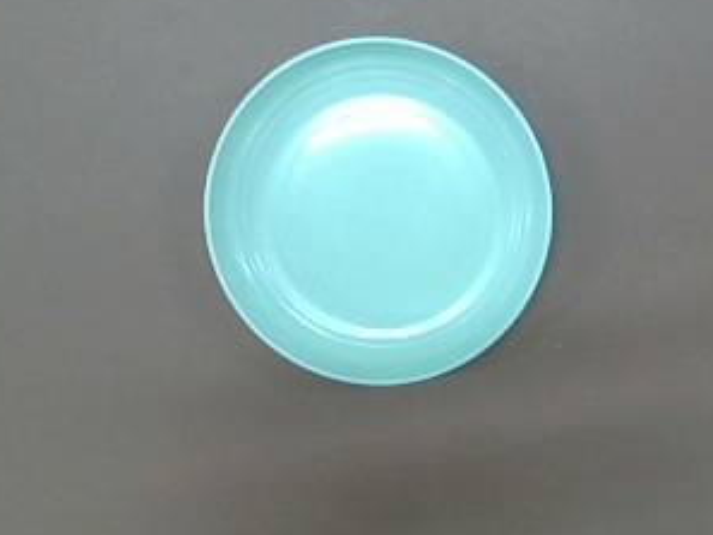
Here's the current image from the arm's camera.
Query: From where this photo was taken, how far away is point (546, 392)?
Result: 0.559 m.
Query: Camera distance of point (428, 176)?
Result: 0.544 m.
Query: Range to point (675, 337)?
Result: 0.547 m.
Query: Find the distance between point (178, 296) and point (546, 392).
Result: 0.230 m.
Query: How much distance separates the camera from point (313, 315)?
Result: 0.557 m.
